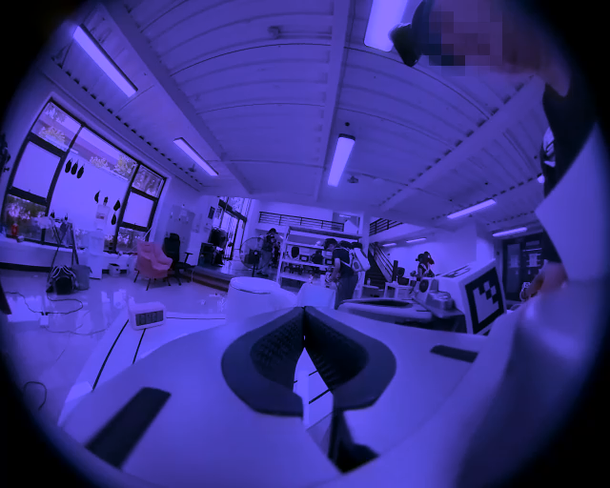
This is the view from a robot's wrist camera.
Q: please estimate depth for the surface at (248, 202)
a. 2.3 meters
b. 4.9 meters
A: b
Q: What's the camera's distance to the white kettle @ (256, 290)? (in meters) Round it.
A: 0.3 meters
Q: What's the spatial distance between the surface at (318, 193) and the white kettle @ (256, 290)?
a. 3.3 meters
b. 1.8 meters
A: a
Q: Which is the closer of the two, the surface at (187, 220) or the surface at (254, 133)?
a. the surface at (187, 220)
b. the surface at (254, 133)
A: b
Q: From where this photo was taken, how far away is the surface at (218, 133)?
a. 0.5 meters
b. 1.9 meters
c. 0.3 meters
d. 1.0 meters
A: b
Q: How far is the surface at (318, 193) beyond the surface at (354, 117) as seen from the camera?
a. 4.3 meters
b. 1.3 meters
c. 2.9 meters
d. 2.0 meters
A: d
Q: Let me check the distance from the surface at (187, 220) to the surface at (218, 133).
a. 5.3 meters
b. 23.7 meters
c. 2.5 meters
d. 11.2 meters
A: c
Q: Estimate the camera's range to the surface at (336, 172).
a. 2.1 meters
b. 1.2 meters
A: a
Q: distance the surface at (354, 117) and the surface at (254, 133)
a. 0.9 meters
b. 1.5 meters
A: b
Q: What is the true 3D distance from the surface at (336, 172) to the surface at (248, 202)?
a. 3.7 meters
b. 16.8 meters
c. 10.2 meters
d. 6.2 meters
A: a
